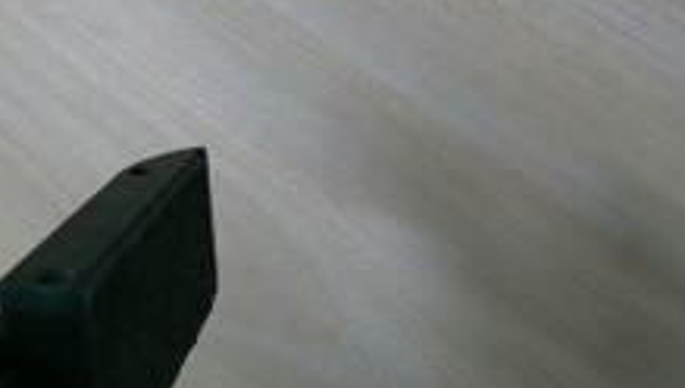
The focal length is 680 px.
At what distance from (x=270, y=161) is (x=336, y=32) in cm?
3.0

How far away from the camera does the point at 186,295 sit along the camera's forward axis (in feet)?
0.30

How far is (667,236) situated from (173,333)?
89mm

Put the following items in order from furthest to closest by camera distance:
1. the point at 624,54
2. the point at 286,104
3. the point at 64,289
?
1. the point at 286,104
2. the point at 624,54
3. the point at 64,289

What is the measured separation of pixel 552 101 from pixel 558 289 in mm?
36

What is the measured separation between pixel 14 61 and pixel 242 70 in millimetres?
55

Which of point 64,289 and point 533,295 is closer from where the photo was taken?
point 64,289

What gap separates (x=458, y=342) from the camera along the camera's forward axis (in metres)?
0.14

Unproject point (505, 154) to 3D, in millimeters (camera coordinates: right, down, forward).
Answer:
(32, -8, 129)

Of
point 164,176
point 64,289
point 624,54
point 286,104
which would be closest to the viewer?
point 64,289

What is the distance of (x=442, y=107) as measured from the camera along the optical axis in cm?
13.1

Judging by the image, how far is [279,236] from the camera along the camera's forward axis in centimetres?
14.6

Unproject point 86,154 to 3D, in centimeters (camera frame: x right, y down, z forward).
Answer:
(-5.6, -0.9, 15.6)

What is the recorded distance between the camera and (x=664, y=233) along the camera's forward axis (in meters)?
0.12

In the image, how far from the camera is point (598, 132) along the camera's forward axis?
12.3 cm

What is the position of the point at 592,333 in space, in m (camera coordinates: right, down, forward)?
(0.049, 0.027, 0.130)

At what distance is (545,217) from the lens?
0.422 ft

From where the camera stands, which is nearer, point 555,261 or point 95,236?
point 95,236

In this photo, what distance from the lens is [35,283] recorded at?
6.7 centimetres

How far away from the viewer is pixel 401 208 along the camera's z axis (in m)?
0.14

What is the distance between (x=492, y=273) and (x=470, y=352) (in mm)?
17

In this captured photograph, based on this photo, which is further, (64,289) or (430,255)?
(430,255)

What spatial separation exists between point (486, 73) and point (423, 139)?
0.02m
